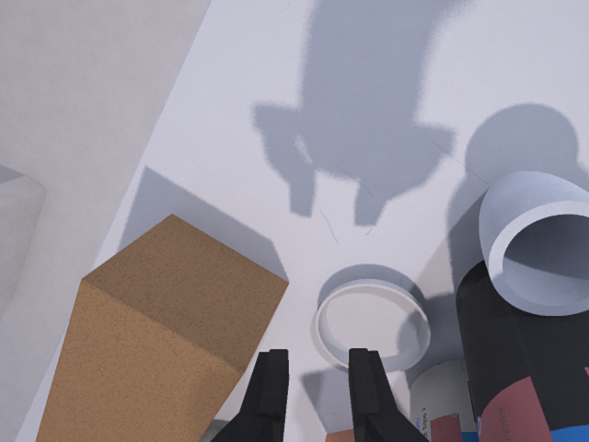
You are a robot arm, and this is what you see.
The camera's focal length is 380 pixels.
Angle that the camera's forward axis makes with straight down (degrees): 29
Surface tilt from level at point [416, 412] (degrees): 89
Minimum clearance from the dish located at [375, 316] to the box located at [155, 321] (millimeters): 22
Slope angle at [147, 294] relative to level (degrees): 90
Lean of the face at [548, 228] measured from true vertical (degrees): 15
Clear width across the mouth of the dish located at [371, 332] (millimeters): 62
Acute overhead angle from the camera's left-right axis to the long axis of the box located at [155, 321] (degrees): 63
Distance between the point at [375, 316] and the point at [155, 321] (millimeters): 120
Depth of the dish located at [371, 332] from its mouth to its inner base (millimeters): 9
